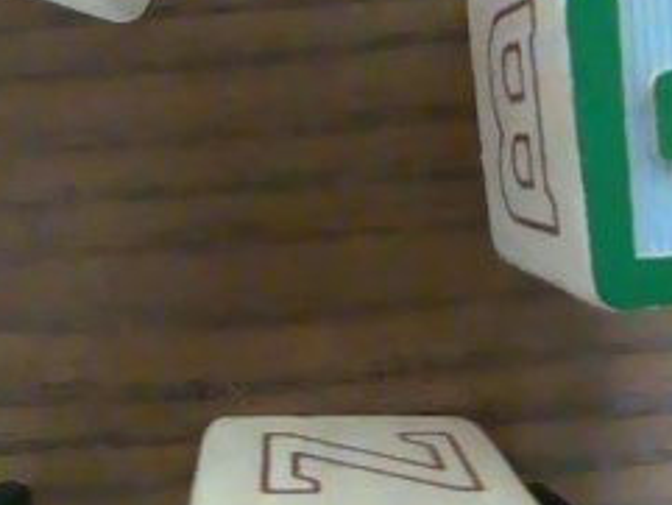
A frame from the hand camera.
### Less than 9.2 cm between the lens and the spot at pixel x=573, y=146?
Yes

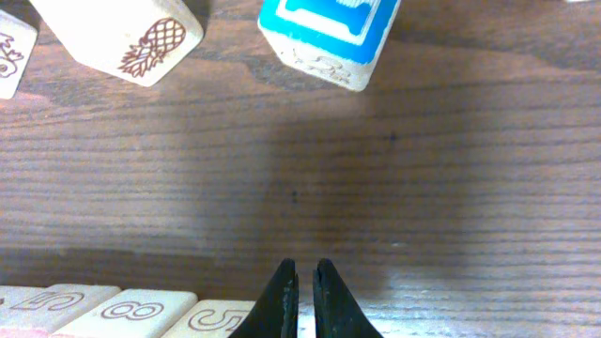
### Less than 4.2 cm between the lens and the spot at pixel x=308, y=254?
No

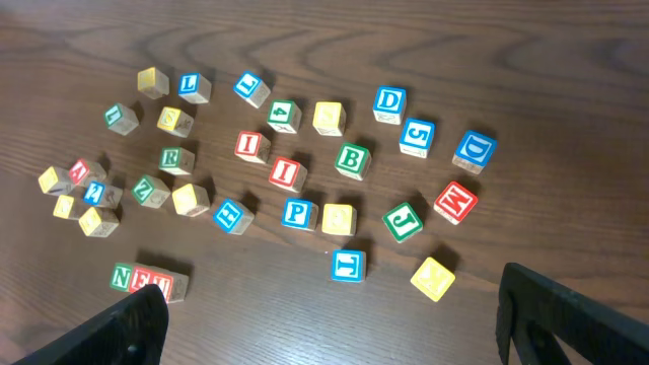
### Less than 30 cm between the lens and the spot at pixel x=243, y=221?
No

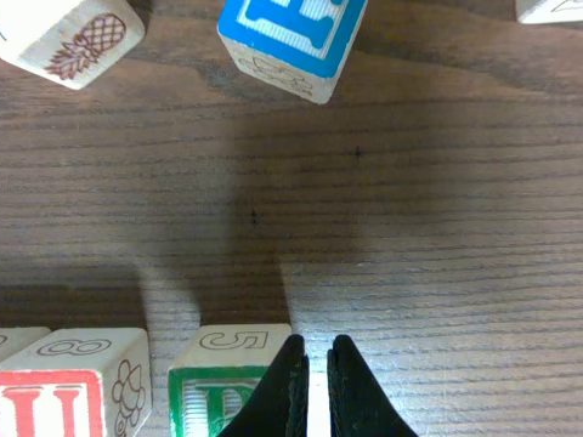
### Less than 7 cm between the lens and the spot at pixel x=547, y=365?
No

